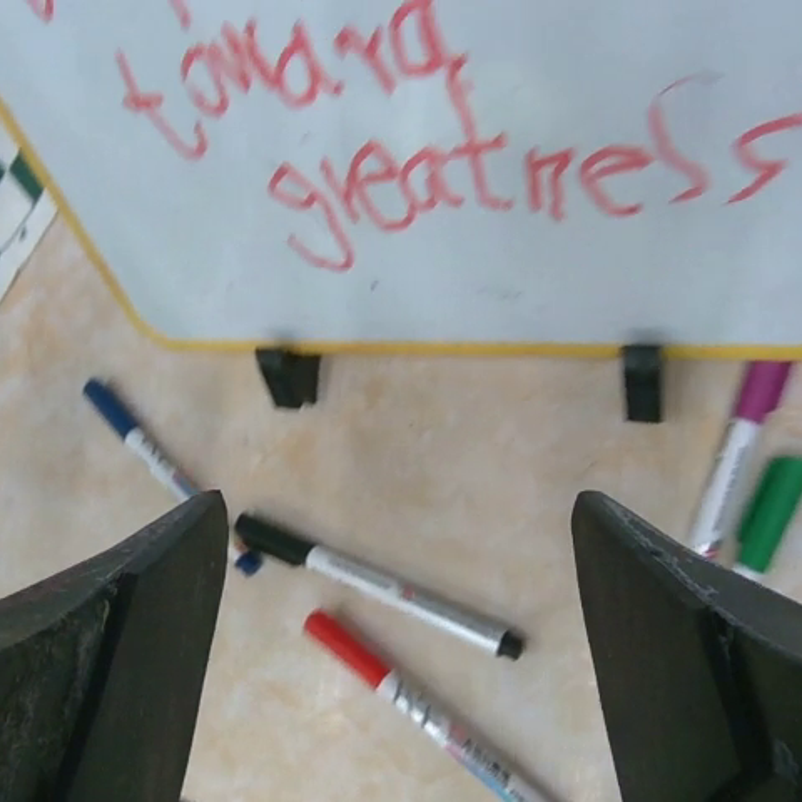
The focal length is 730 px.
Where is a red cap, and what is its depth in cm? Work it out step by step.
Position in the image: (324, 630)
Edge pixels: (309, 616), (383, 678)
Size in the image = √((383 − 309)² + (678 − 616)²) = 97 px
True size ≈ 4.2 cm
Depth = focal length × true size / size in the image = 730 × 4.2 / 97 = 31.6 cm
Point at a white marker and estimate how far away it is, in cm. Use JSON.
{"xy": [762, 385], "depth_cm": 24.7}
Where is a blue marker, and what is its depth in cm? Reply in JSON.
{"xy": [99, 393], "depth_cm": 37.7}
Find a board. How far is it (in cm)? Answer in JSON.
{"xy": [507, 176], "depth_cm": 22.2}
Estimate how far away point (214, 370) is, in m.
0.36
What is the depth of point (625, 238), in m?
0.22
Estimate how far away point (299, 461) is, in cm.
33.5
